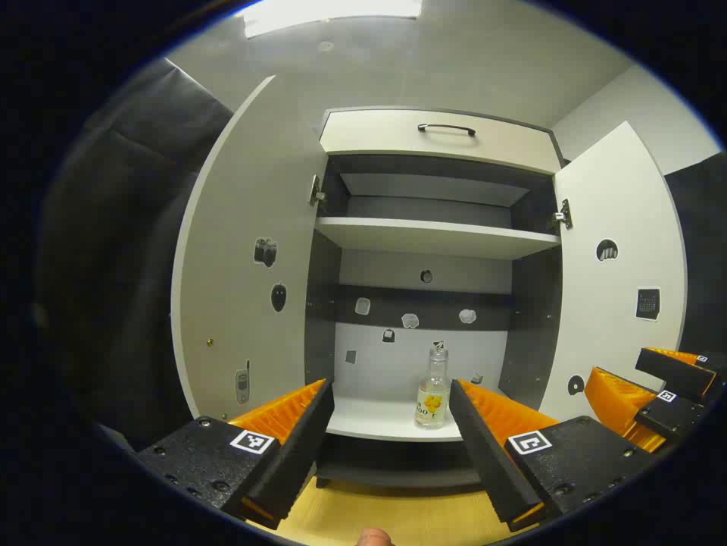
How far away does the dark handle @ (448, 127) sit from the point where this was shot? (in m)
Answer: 0.372
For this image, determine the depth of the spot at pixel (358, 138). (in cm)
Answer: 40.5
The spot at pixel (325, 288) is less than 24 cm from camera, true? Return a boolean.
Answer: false
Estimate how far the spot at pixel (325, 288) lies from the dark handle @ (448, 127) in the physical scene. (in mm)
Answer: 470
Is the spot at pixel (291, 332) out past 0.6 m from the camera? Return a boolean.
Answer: false
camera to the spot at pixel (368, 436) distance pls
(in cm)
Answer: 36.2
